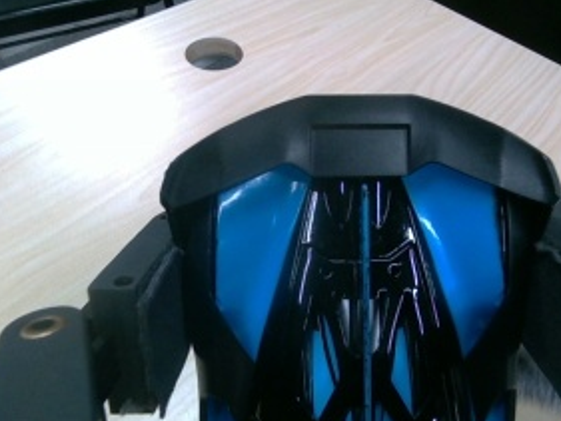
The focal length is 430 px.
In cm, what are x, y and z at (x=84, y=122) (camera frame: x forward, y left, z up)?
(32.2, 14.1, 6.4)

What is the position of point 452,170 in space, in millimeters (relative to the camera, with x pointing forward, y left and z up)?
(70, -29, 7)

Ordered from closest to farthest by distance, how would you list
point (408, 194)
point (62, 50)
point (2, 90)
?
point (408, 194) → point (2, 90) → point (62, 50)

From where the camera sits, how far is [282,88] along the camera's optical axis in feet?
1.177

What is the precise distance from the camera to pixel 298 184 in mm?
73

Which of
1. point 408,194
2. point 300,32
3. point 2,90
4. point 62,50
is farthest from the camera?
point 300,32

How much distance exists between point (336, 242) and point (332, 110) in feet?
0.072

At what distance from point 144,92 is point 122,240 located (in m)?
0.138

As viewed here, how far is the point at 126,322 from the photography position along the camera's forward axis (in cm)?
6.8

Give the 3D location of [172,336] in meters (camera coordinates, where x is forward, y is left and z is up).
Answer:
(0.077, 0.019, -0.022)

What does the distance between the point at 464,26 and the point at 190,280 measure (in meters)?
0.465

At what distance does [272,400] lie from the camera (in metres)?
0.074

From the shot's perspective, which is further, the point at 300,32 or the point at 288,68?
the point at 300,32

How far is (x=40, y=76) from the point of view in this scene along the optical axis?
350 millimetres

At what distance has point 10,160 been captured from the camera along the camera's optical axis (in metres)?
0.297

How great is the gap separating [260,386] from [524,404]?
8.12 inches

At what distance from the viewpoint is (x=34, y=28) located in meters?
0.884

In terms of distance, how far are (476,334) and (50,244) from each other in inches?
9.95

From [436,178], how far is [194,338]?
52 millimetres

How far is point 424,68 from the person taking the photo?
39.0 cm

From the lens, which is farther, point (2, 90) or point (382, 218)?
point (2, 90)

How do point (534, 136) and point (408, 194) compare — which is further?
point (534, 136)

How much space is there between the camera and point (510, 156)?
0.070 meters
